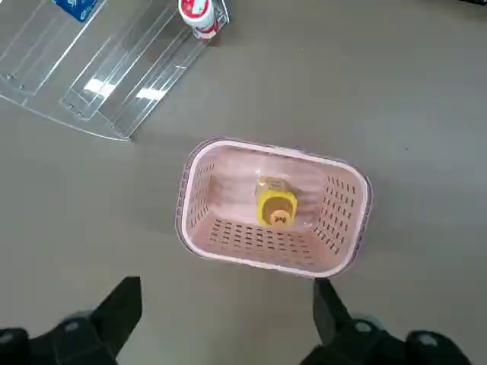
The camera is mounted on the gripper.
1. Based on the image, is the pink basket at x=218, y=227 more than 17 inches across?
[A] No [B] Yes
[A]
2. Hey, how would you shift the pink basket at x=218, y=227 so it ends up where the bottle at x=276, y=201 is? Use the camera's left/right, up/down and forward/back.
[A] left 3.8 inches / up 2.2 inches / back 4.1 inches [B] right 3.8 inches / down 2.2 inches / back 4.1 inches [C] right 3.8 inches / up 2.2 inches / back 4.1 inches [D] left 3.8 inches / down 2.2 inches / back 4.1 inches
[C]
